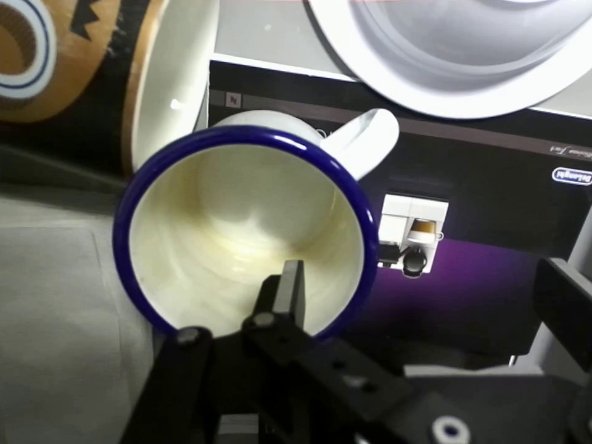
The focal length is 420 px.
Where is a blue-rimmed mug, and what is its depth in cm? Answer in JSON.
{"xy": [245, 201], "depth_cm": 22.3}
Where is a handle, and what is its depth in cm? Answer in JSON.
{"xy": [360, 143], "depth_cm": 15.3}
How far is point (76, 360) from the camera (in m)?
0.242
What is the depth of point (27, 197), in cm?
20.8
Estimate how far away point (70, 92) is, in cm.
11.8
